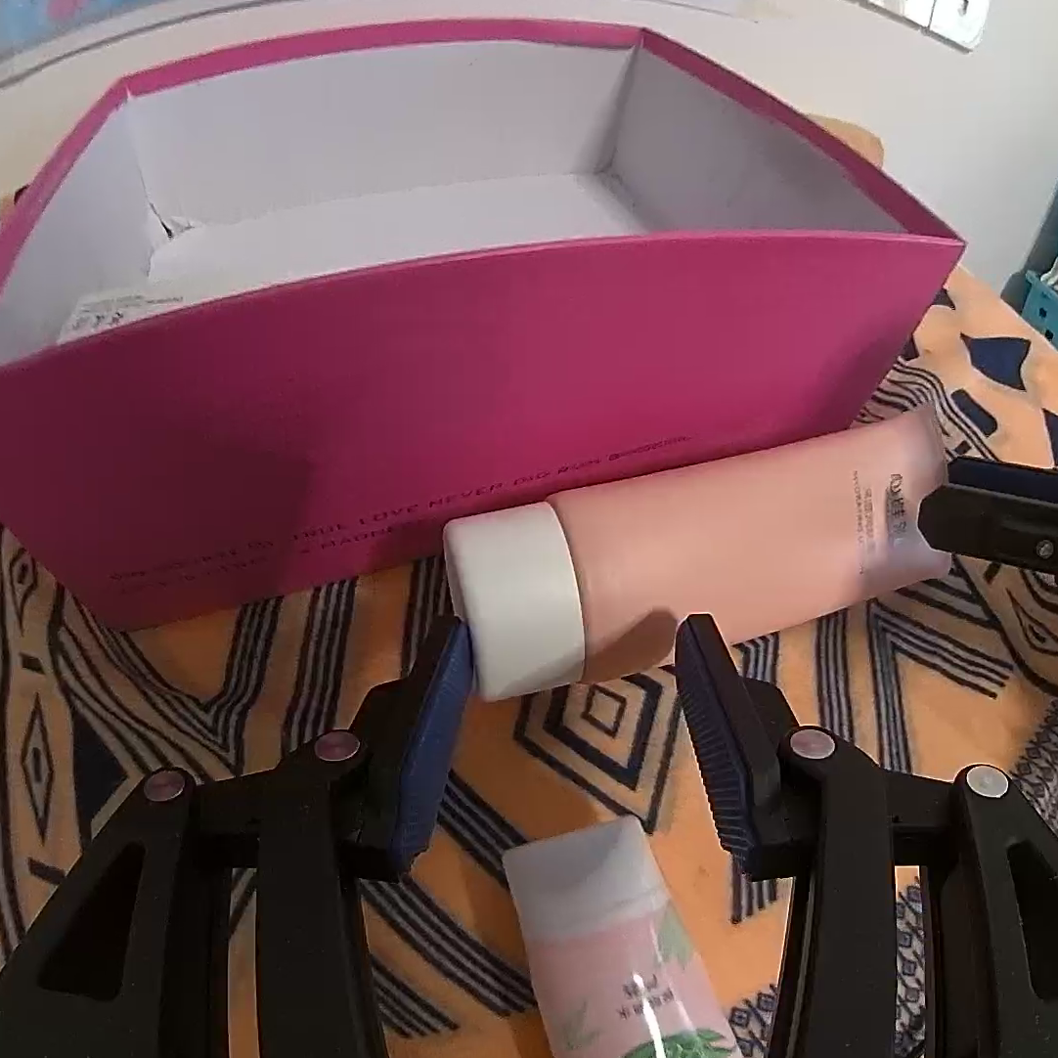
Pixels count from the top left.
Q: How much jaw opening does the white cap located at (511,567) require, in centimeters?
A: 2.6
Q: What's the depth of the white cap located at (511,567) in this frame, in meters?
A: 0.124
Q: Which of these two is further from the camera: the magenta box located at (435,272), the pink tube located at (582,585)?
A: pink tube
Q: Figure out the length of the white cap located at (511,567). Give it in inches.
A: 1.6
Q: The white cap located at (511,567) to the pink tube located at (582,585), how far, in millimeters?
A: 16
